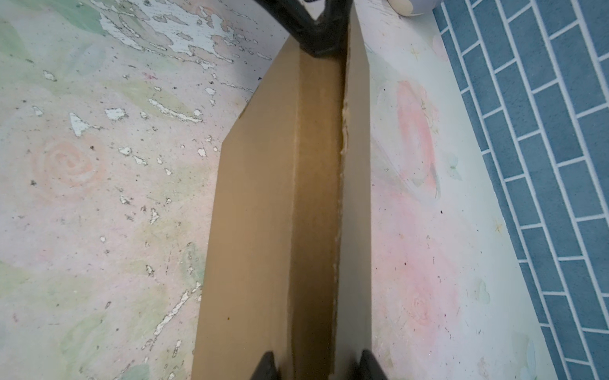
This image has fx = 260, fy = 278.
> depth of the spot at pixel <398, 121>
approximately 40.0 centimeters
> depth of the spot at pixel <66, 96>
approximately 20.1 centimeters
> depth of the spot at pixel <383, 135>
approximately 37.4 centimeters
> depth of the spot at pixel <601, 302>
approximately 42.2 centimeters
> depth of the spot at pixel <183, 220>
approximately 21.5 centimeters
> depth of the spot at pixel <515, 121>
approximately 49.1 centimeters
